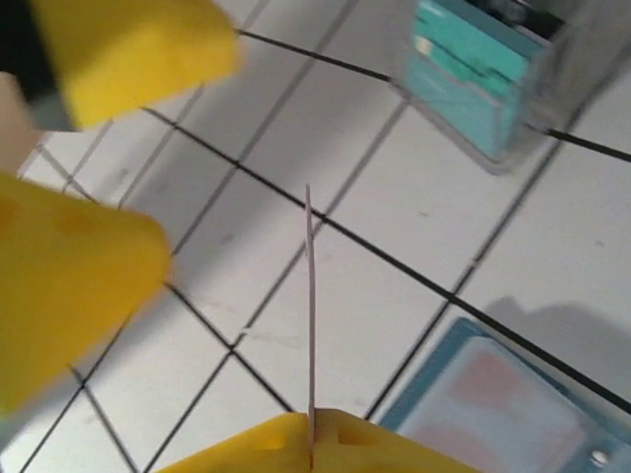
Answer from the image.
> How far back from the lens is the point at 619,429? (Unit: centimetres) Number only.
21.9
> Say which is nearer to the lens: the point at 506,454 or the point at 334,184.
point at 506,454
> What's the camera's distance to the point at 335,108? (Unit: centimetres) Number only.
37.8
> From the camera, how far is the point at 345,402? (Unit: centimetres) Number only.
28.8
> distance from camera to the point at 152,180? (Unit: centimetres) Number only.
45.9
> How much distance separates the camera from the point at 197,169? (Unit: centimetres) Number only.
43.2
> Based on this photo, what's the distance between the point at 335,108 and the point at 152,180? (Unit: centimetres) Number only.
17.6
